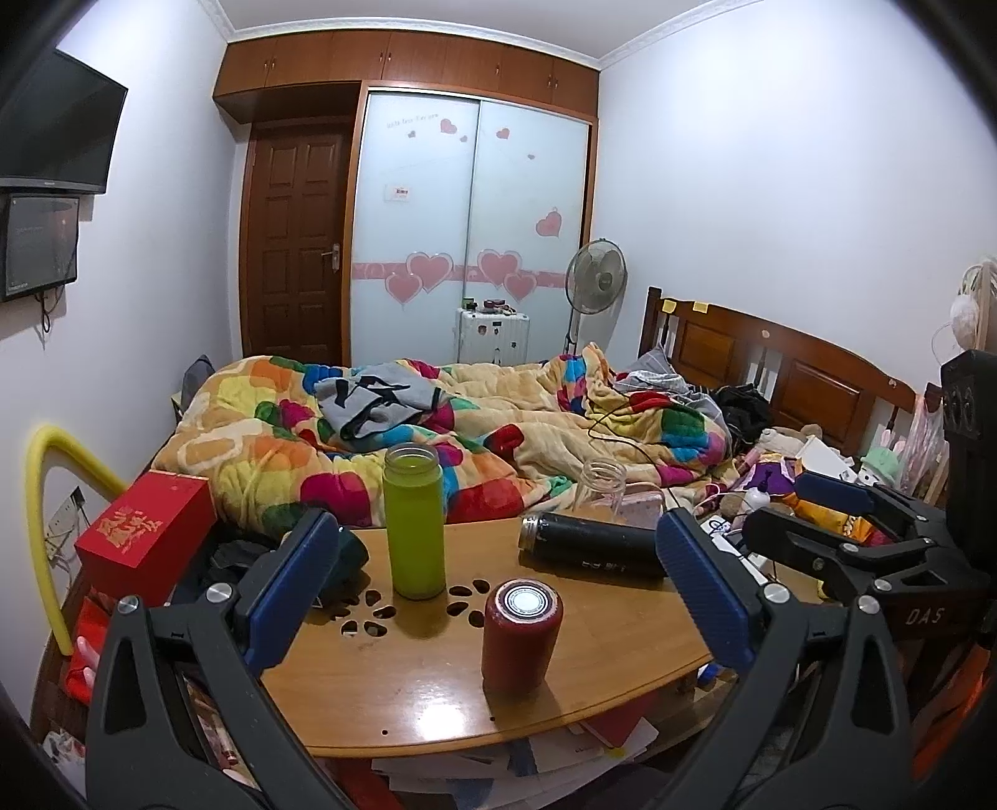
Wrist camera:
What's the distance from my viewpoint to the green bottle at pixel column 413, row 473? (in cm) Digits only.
35.2
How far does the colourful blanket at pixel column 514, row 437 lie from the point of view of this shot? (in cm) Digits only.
89.9
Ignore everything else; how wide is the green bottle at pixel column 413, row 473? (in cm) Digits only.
6.0
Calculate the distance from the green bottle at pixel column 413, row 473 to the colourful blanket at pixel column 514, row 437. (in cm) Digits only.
56.0
